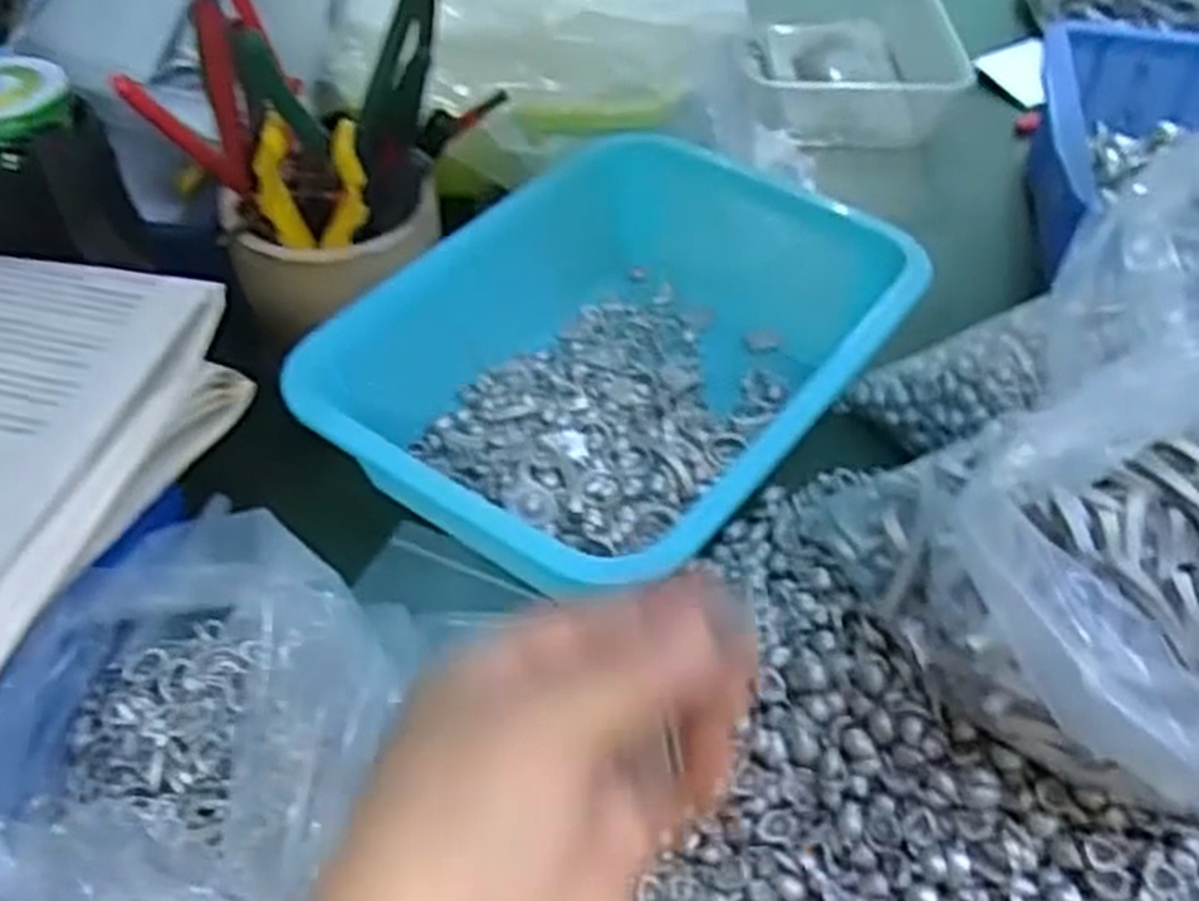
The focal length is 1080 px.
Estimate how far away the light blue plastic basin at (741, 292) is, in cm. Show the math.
Endpoints: (750, 169), (436, 528)
Real size ≈ 22.2 cm
Size in pixels = sqrt((750 - 436)^2 + (528 - 169)^2) = 477 px
Distance = focal length * real size / size in pixels = 1080 * 22.2 / 477 = 50.3 cm
